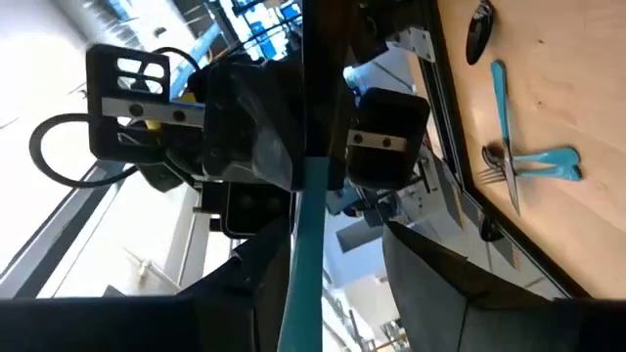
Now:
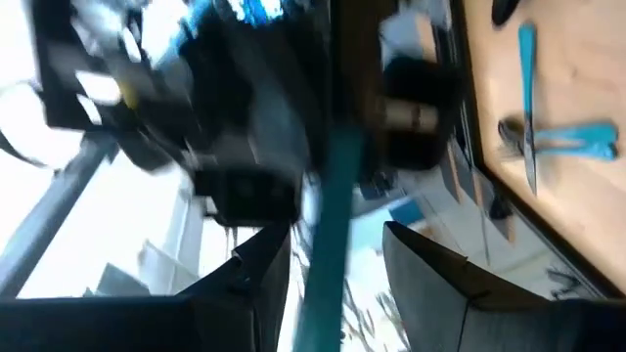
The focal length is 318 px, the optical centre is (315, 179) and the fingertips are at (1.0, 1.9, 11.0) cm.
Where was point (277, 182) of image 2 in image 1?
[271, 197]
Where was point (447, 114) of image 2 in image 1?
[413, 137]
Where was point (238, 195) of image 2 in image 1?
[239, 206]
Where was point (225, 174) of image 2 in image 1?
[229, 185]
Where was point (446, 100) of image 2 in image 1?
[412, 125]
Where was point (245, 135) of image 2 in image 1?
[250, 163]
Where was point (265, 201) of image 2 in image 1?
[262, 213]
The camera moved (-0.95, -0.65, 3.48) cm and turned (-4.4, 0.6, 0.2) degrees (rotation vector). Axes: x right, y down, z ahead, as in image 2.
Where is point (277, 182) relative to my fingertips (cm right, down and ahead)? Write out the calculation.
In image 1: (271, 197)
Lens distortion: small
Without the rotation = (271, 197) rotated by (4.4, -0.6, -0.2) degrees = (268, 173)
Shift in x = 268 − 277 = -9 px, too small to triangulate
Estimated depth ≈ 18.5 cm
Right of the camera = (x − centre x) × depth / focal length = (277 − 315) × 18.5 / 318 = -2.2 cm
Down from the camera = (y − centre y) × depth / focal length = (182 − 179) × 18.5 / 318 = 0.2 cm
From the fingertips = (right, down, depth) − fingertips = (-2.2, 0.2, 18.5) − (1.0, 1.9, 11.0) = (-3.2, -1.7, 7.5) cm
Would the fingertips close on that exact spot? no
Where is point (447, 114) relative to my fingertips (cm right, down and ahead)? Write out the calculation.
In image 1: (413, 137)
Lens distortion: small
Without the rotation = (413, 137) rotated by (4.4, -0.6, -0.2) degrees = (410, 112)
Shift in x = 410 − 447 = -37 px
Pixels from centre = 410 − 315 = 95 px
Depth = (focal length × move right − pixels from centre × move ahead) / shift = (318 × (-0.95) − 95 × 3.48) / (-37) = (-302.1 − 330.6) / (-37) = -632.7 / (-37) = 17.1 cm
Right of the camera = (x − centre x) × depth / focal length = (447 − 315) × 17.1 / 318 = 7.1 cm
Down from the camera = (y − centre y) × depth / focal length = (114 − 179) × 17.1 / 318 = -3.5 cm
From the fingertips = (right, down, depth) − fingertips = (7.1, -3.5, 17.1) − (1.0, 1.9, 11.0) = (6.1, -5.4, 6.1) cm
Would the fingertips close on that exact spot? no
